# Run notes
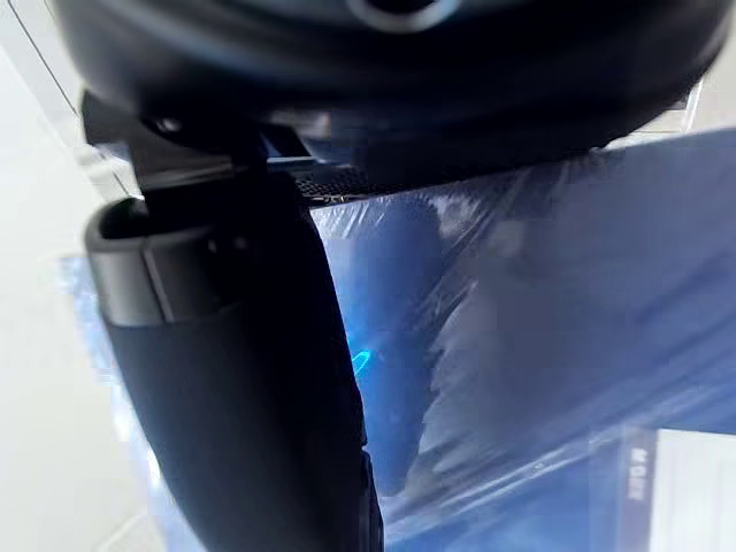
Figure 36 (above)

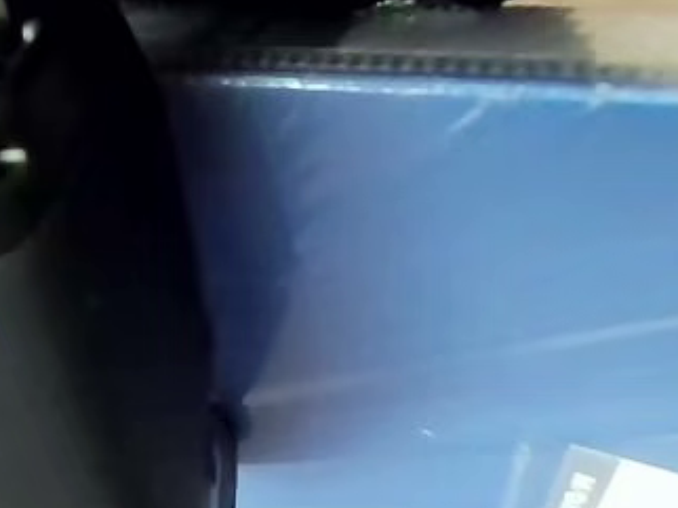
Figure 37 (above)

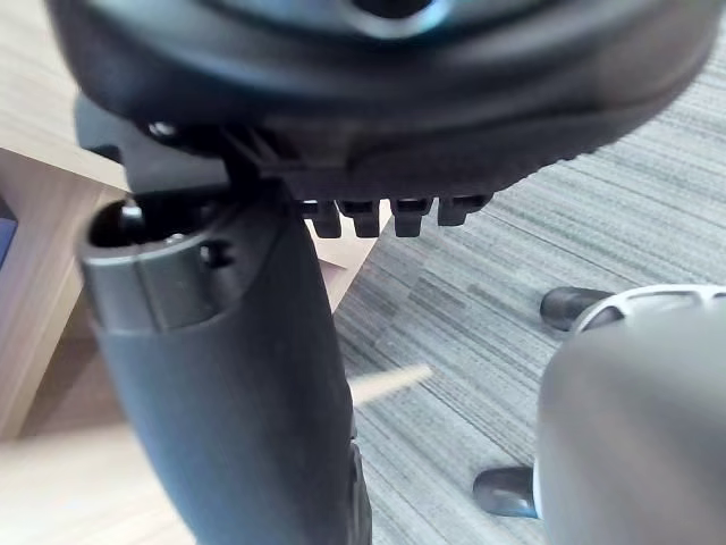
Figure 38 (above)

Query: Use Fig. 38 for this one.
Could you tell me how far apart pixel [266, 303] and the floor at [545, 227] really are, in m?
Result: About 0.597 m.
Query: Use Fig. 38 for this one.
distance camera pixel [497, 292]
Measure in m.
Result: About 0.584 m.
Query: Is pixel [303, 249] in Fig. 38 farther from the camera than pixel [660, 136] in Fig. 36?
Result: No.
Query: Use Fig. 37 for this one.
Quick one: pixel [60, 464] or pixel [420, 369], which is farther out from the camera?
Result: Pixel [420, 369].
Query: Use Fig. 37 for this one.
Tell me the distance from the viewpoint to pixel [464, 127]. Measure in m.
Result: About 0.063 m.
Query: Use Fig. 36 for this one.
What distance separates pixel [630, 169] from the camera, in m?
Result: About 0.180 m.
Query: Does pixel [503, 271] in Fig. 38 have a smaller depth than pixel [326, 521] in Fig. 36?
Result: No.
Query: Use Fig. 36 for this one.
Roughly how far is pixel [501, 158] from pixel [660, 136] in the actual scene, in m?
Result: About 0.137 m.
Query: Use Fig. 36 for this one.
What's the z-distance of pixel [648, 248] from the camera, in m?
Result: About 0.188 m.
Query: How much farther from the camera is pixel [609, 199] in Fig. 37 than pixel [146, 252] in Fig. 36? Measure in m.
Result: 0.021 m.
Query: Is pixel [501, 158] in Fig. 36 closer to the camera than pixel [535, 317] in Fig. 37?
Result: No.
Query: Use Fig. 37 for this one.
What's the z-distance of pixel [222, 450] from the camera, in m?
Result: About 0.093 m.
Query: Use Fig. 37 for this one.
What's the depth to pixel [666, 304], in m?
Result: About 0.076 m.
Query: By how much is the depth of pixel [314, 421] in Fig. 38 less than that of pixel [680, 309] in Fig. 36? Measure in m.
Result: 0.117 m.
